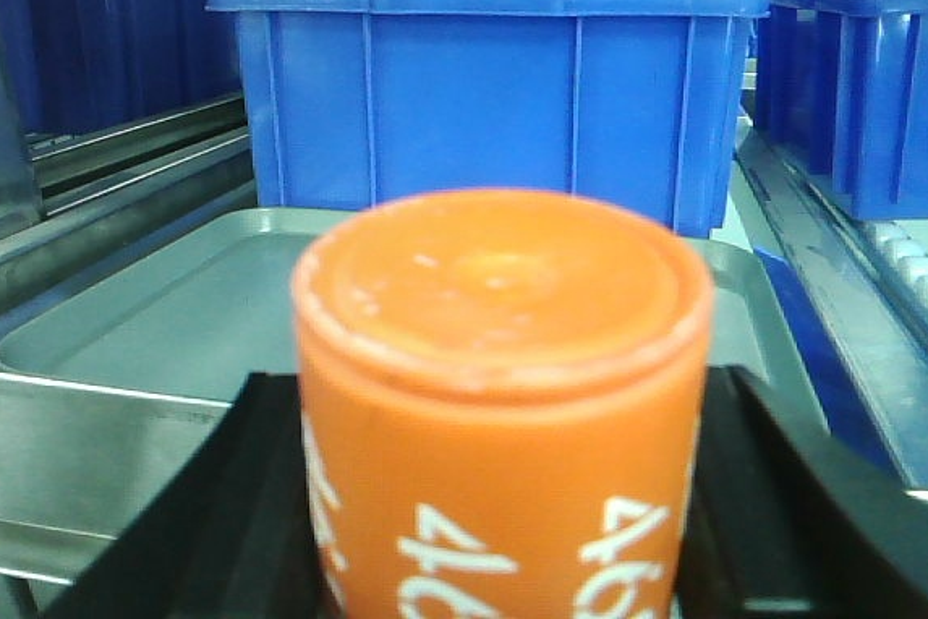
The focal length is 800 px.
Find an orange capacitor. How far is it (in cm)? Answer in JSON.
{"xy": [502, 360], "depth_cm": 7.0}
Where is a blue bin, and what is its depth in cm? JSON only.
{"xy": [486, 99], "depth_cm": 51.2}
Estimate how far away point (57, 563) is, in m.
0.294
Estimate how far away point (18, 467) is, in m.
0.317
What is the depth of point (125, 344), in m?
0.394
